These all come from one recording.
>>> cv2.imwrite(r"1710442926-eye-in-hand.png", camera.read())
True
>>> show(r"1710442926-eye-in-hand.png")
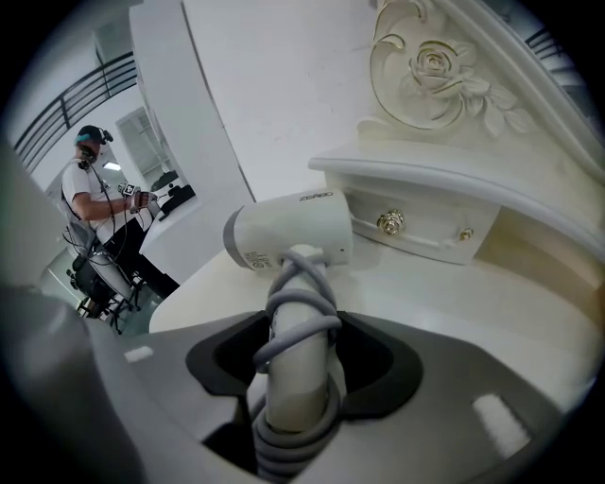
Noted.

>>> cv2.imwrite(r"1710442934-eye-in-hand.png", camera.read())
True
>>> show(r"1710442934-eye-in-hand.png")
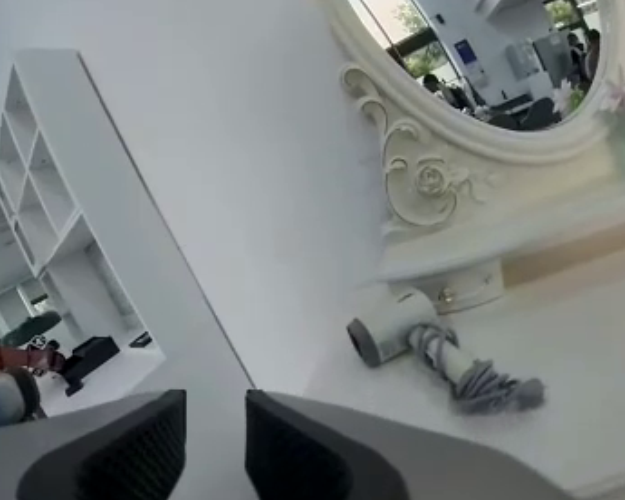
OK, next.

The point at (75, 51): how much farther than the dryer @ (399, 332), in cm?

approx. 22.9cm

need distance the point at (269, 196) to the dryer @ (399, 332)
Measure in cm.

approx. 42.0cm

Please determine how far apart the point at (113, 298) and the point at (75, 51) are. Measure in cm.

approx. 113.0cm

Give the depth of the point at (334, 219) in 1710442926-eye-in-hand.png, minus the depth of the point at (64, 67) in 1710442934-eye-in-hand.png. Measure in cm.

-46.3cm

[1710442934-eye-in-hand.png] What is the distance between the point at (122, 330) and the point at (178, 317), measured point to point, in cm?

approx. 62.5cm

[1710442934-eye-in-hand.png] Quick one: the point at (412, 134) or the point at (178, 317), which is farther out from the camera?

the point at (178, 317)

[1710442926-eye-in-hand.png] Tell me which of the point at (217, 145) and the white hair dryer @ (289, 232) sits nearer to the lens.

the white hair dryer @ (289, 232)

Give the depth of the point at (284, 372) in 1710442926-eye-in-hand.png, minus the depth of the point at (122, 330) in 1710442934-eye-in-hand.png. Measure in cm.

-102.1cm

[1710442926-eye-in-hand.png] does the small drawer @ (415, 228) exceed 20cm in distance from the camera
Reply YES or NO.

NO

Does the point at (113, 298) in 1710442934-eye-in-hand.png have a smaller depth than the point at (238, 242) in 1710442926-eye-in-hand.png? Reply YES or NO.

NO

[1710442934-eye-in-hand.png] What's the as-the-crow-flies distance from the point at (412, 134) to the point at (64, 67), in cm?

approx. 105.8cm

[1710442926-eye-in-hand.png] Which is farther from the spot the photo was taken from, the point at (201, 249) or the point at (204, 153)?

the point at (201, 249)

